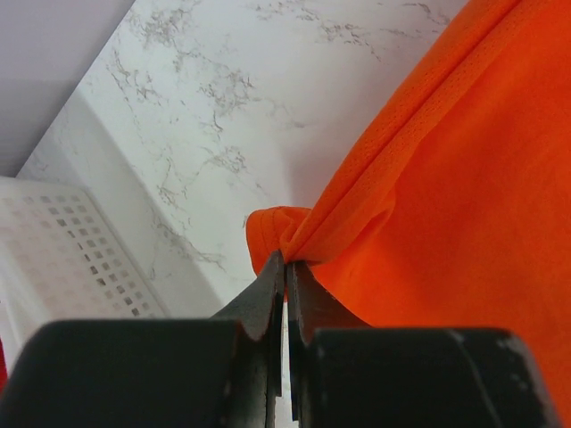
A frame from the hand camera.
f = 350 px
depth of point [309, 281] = 10.8 cm
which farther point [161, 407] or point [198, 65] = point [198, 65]
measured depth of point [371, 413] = 2.9 cm
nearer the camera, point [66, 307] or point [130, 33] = point [66, 307]
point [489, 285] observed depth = 18.2 cm
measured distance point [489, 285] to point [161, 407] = 19.2 cm
